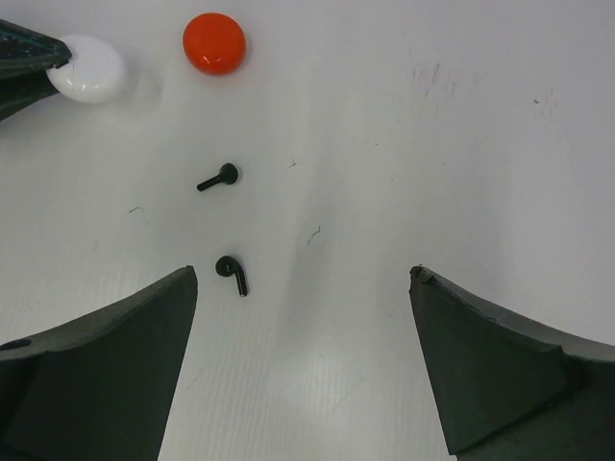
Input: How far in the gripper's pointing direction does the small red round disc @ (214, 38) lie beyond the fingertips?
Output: approximately 219 mm
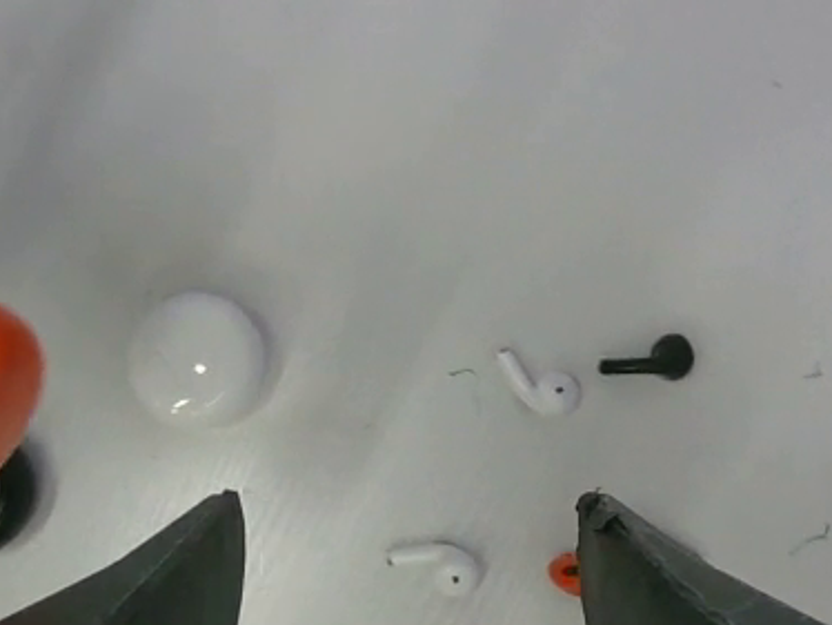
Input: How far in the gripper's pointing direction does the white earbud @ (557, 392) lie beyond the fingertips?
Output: approximately 116 mm
